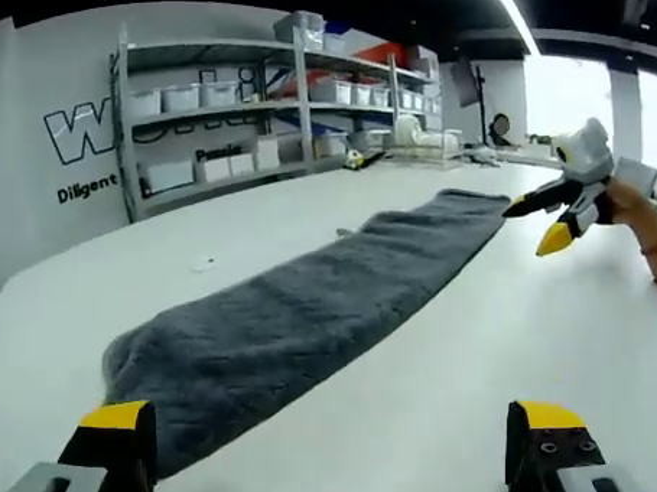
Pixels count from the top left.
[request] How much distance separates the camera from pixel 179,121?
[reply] about 2316 mm
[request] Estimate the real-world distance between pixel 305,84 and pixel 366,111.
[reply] about 1489 mm
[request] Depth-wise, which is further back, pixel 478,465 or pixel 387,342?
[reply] pixel 387,342
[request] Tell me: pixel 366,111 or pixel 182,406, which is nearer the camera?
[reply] pixel 182,406
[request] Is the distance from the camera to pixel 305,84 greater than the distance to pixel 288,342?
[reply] yes
